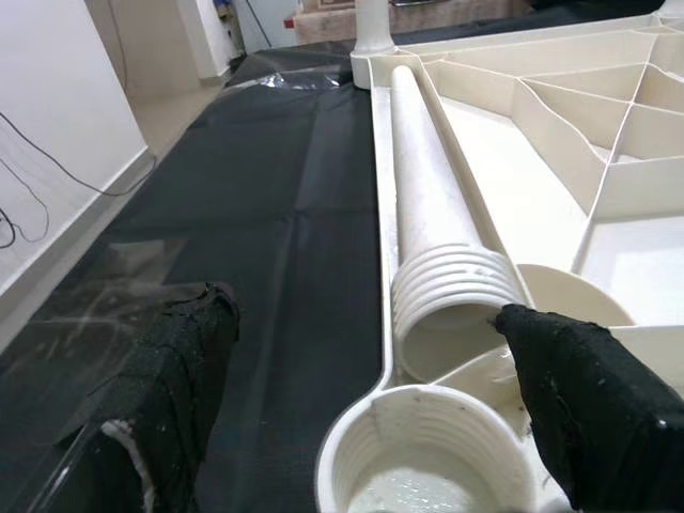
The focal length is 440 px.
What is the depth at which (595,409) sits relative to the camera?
0.225 ft

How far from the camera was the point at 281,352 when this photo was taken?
20.8 centimetres

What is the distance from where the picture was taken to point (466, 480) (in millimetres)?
128

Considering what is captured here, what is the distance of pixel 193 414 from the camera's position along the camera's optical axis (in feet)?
0.250

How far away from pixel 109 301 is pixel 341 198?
0.551ft

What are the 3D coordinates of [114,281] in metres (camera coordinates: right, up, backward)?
(-0.146, -0.014, -0.272)

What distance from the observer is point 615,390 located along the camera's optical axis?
0.214 feet

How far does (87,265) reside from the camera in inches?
11.38

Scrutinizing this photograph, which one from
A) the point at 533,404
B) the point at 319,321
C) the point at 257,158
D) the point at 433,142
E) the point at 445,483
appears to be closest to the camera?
the point at 533,404

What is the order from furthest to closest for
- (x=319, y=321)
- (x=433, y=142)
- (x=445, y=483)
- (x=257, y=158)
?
(x=257, y=158) → (x=433, y=142) → (x=319, y=321) → (x=445, y=483)

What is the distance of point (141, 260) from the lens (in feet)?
0.948

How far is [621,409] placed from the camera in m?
0.063

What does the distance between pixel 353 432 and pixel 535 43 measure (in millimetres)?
487

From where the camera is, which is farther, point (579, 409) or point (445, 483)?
point (445, 483)

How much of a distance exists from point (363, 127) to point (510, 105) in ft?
0.439

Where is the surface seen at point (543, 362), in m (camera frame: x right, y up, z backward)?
(0.038, -0.020, -0.084)

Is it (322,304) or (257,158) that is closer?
(322,304)

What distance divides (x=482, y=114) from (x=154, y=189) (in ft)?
0.981

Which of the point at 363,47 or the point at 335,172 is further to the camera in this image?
the point at 363,47

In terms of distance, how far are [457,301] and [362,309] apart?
96mm

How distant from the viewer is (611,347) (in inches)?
2.84

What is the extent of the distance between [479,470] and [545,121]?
280 mm

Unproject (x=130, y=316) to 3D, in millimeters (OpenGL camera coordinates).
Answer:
(-121, -32, -243)
